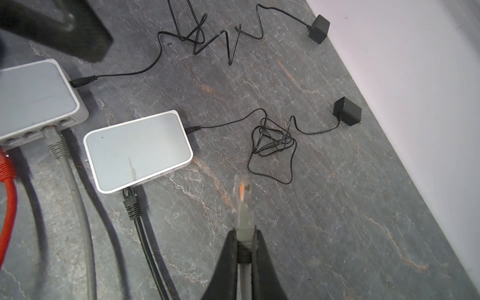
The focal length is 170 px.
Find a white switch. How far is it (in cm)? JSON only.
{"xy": [137, 150], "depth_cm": 19.8}
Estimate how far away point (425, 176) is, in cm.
39.4
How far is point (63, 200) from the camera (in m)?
0.181
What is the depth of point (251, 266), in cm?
7.5
